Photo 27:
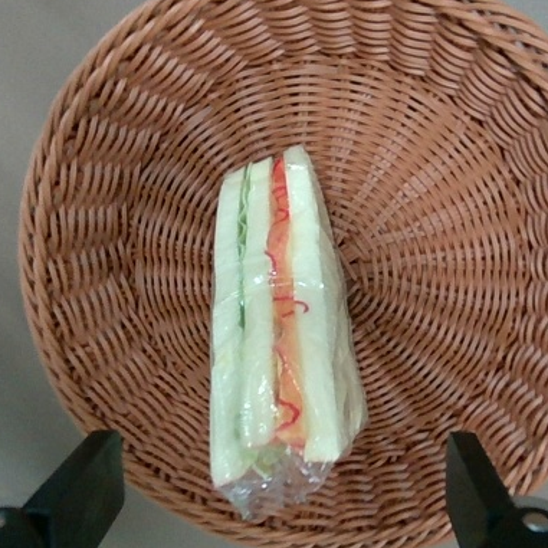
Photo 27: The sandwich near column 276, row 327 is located 65 mm from the end effector's fingertips.
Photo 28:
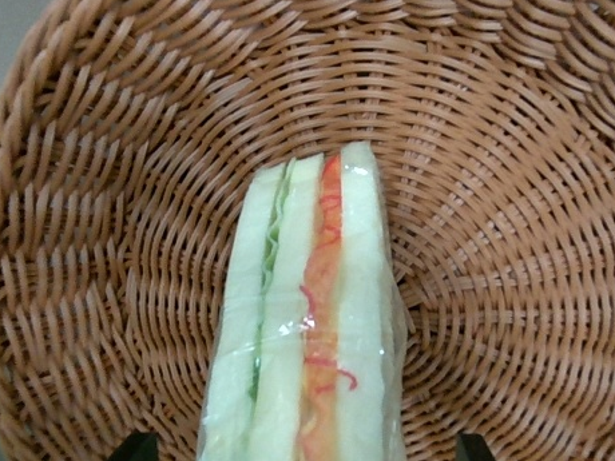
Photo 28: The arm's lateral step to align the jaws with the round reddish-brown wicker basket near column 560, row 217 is 92 mm to the right.
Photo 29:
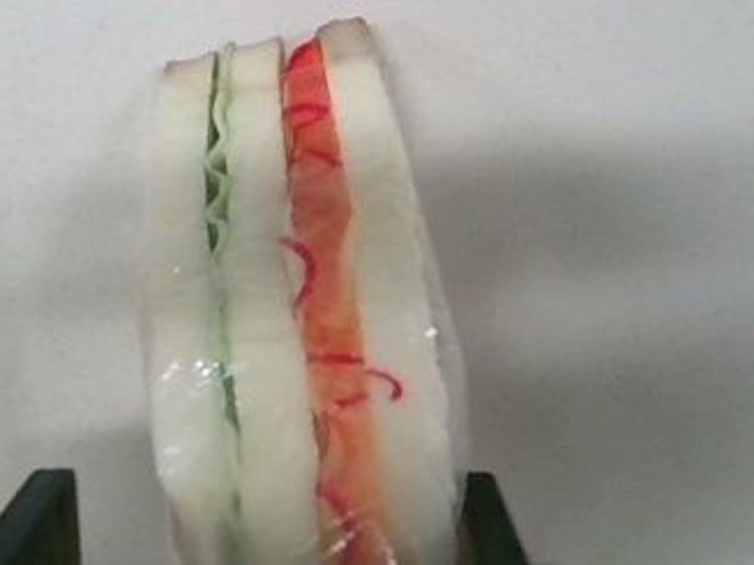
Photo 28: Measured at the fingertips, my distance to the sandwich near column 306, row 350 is 39 mm.
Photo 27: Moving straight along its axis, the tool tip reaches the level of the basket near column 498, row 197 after 132 mm.
